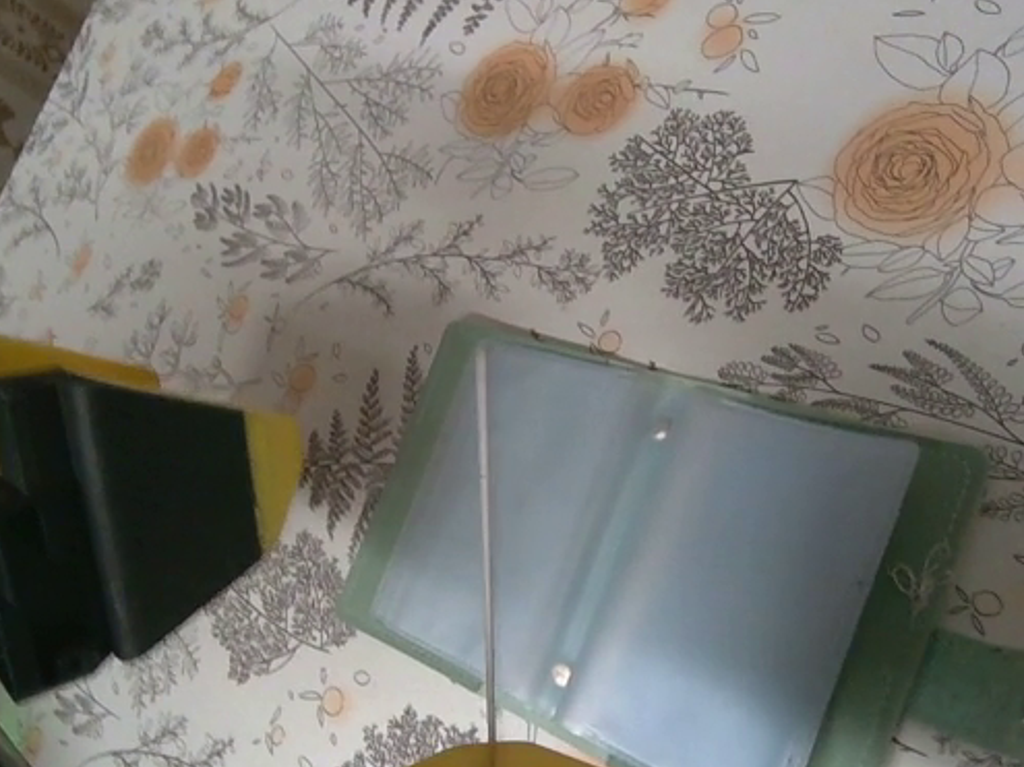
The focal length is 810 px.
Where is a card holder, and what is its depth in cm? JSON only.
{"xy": [723, 559], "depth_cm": 20.9}
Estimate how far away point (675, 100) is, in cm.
25.4
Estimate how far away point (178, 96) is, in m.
0.413
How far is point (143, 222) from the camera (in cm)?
39.8
